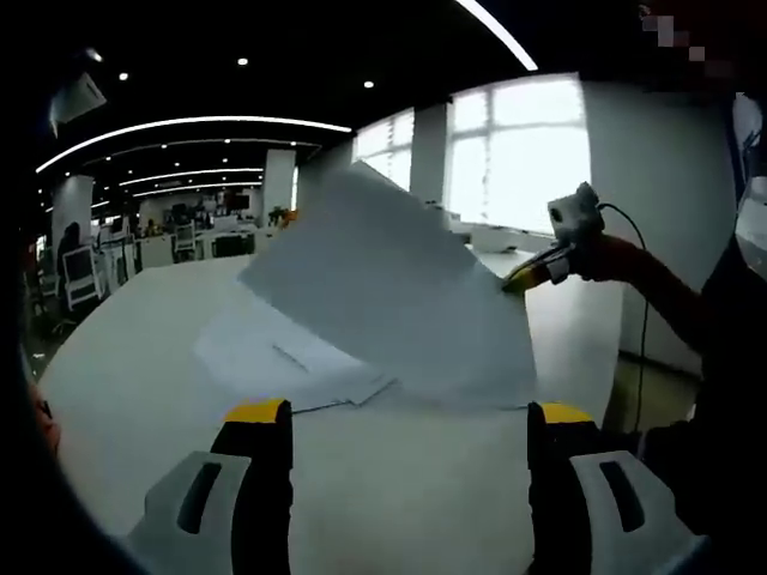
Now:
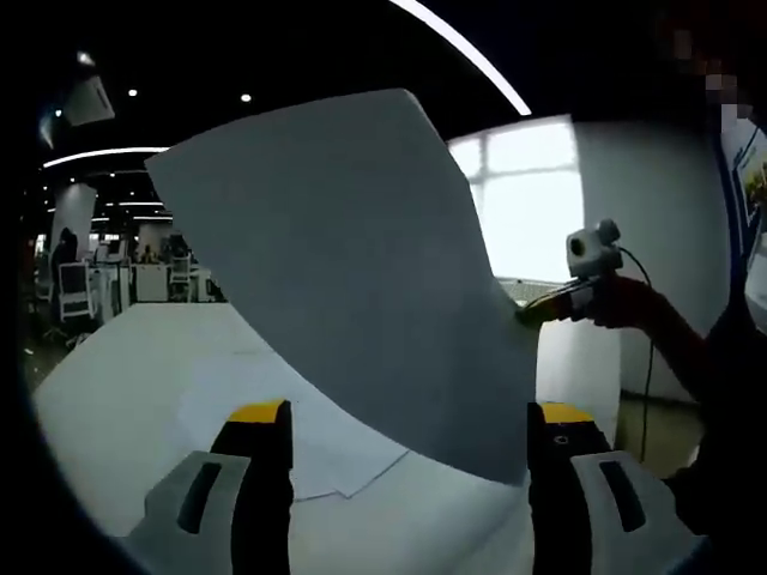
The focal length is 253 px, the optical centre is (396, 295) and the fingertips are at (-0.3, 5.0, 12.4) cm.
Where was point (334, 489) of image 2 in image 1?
[340, 401]
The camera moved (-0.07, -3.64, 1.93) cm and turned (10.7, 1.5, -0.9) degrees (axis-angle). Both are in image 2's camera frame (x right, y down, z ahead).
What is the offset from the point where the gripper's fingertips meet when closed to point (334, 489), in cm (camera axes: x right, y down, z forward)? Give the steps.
In image 1: (340, 401)
Lens distortion: too large to triangulate
Depth ≈ 15.3 cm
Right of the camera ≈ -4.9 cm
Down from the camera ≈ 15.5 cm
From the fingertips = (right, down, depth) - fingertips = (-4.9, 15.5, 15.3) - (-0.3, 5.0, 12.4) = (-4.6, 10.5, 2.9) cm
Is that point where the fingertips would close? no
